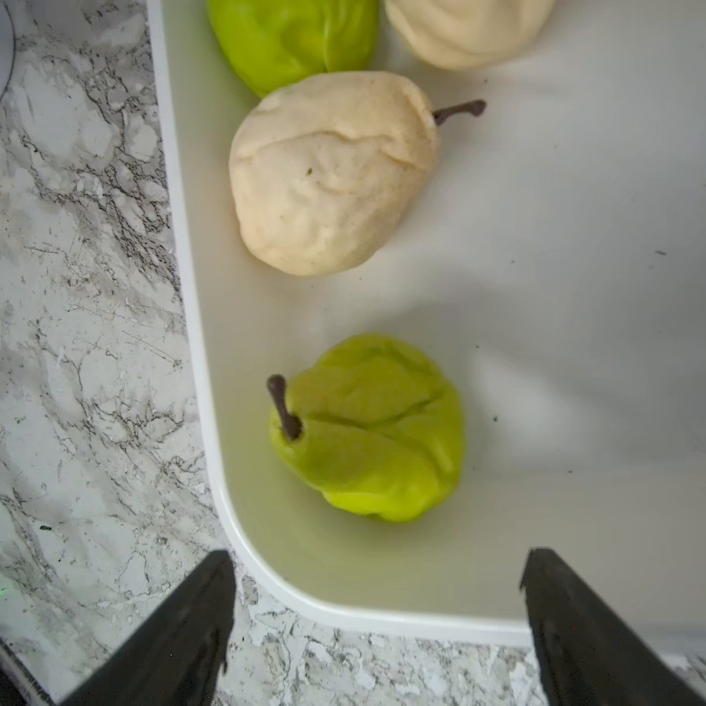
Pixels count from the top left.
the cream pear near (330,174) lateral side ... left
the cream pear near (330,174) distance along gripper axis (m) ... 0.082
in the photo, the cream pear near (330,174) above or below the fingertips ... above
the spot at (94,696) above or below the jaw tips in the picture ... below
